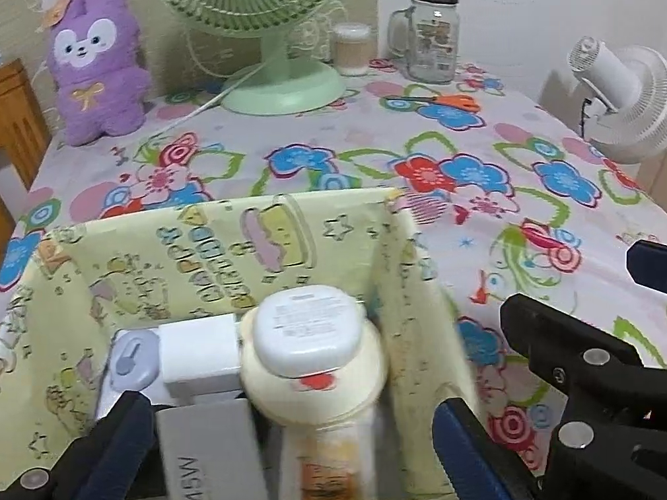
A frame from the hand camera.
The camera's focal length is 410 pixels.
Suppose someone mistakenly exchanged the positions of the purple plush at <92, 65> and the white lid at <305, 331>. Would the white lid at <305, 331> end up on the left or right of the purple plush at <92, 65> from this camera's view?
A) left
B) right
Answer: A
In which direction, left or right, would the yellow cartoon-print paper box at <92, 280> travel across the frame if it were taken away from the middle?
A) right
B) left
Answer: B
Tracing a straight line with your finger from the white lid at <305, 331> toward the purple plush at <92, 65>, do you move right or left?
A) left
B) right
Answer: A
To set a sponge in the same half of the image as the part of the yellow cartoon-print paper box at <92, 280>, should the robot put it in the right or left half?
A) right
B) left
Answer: B
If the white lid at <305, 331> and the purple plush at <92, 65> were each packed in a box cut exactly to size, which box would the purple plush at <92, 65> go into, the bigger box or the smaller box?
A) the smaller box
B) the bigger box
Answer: B
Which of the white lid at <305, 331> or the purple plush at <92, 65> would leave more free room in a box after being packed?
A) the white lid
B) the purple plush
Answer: A
